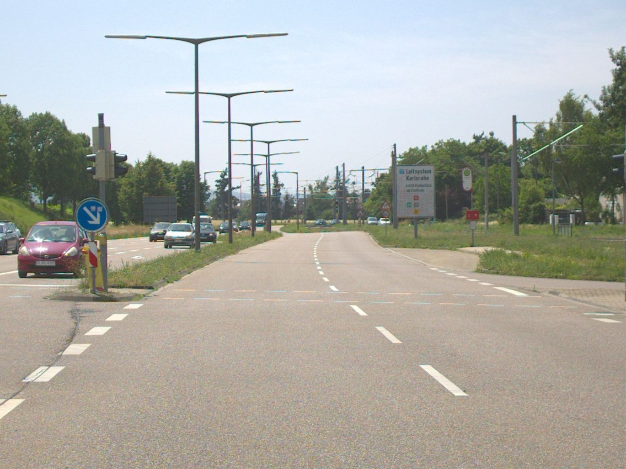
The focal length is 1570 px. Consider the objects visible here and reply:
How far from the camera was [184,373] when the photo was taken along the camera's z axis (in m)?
15.8

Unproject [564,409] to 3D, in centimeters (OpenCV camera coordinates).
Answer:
(205, 141, 1275)

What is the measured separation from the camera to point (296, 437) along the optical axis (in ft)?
36.4

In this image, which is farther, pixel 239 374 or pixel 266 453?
pixel 239 374

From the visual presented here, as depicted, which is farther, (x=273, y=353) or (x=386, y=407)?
(x=273, y=353)

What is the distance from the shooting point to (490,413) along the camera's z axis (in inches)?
493

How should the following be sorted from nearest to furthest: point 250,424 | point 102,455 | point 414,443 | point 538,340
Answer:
point 102,455, point 414,443, point 250,424, point 538,340

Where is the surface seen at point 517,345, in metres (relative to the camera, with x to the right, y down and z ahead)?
(2.56, 1.38, 19.67)

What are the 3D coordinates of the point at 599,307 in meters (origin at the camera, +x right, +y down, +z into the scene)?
(5.23, 1.33, 28.74)

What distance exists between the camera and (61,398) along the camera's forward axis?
44.2ft

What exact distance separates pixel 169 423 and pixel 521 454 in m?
2.81

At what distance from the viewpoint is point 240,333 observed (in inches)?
825

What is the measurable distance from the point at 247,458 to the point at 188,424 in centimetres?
183

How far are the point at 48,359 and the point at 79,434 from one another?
632cm

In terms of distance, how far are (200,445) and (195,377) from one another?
4.68 m

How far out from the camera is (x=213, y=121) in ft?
208

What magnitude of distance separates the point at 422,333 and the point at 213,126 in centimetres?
4296

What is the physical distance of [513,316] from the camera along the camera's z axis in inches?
1027

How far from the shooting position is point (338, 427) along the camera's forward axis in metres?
11.6

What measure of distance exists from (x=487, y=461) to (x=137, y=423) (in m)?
2.97

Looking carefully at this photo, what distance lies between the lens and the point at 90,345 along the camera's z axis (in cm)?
1922

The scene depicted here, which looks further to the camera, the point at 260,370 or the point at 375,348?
the point at 375,348

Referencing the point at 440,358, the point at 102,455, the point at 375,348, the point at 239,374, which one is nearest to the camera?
the point at 102,455
